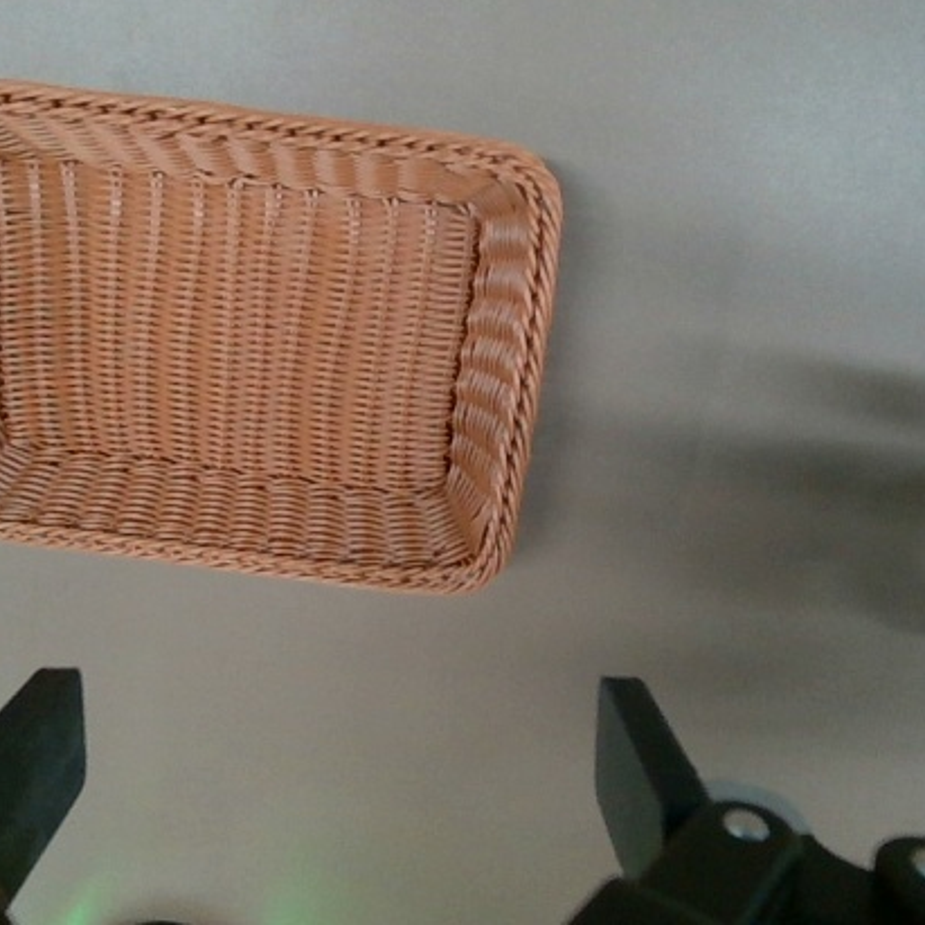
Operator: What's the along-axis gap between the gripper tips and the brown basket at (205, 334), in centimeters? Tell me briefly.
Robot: To be level with the brown basket at (205, 334), the gripper must still advance 35.3 centimeters.
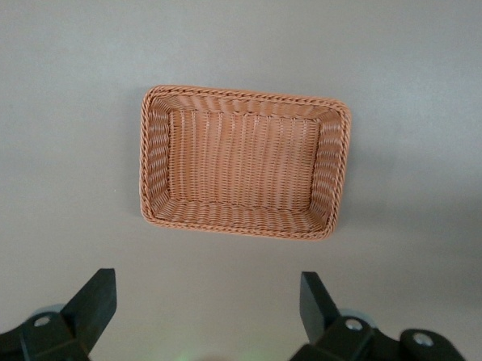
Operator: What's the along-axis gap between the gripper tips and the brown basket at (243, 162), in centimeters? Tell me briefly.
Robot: To be level with the brown basket at (243, 162), the gripper must still advance 42.9 centimeters.
